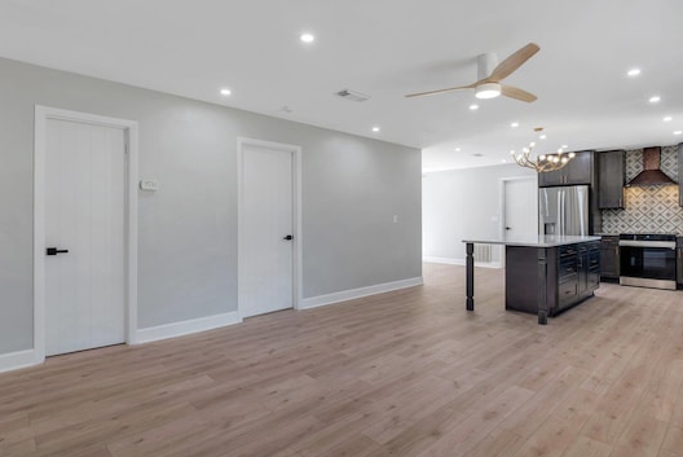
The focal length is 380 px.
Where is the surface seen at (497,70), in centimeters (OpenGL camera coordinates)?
(121, 122, -285)

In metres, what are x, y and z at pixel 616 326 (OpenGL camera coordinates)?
(3.15, -1.12, -4.20)

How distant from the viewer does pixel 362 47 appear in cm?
299

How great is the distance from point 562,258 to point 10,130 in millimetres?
5823

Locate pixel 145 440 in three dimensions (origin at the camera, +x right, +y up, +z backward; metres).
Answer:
(-1.12, -1.21, -2.26)

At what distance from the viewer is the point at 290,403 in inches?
104

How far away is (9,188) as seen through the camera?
11.0ft

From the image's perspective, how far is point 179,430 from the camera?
92.9 inches

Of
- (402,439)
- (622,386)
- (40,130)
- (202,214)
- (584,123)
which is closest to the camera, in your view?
(402,439)

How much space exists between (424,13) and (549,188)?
629 cm

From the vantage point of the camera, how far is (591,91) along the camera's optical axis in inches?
153

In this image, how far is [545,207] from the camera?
7.50m

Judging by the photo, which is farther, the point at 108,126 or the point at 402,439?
the point at 108,126

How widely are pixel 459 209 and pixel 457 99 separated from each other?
6162 millimetres

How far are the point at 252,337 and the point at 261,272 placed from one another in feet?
3.67

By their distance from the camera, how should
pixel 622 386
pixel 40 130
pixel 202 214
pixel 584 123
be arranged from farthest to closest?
pixel 584 123 → pixel 202 214 → pixel 40 130 → pixel 622 386

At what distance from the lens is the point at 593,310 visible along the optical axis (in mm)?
4951

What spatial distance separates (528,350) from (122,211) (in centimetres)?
421

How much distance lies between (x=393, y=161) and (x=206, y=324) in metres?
4.01

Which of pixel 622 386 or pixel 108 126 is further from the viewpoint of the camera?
pixel 108 126

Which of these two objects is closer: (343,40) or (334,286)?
(343,40)

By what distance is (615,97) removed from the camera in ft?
13.3

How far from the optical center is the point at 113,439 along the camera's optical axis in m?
2.29
